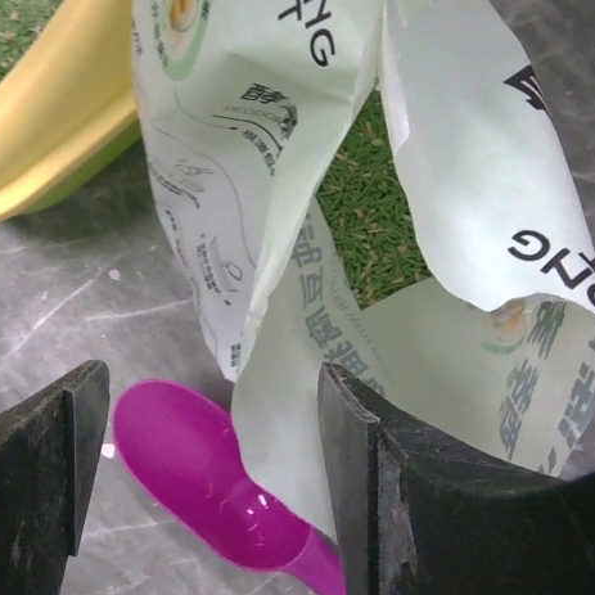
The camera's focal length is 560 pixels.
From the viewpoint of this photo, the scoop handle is 28 cm away.
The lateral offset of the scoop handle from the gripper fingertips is 5 cm right.
